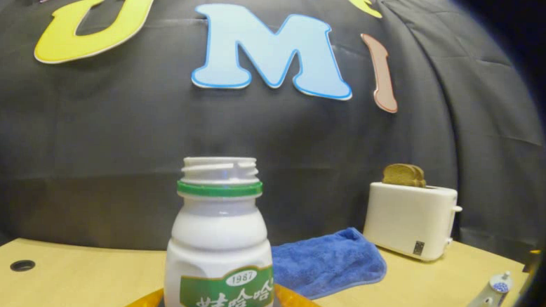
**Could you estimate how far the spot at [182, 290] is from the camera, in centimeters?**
7.3 cm, roughly.

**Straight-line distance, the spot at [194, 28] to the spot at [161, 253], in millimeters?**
I'd say 551 mm.

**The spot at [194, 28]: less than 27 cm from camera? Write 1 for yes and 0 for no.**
0

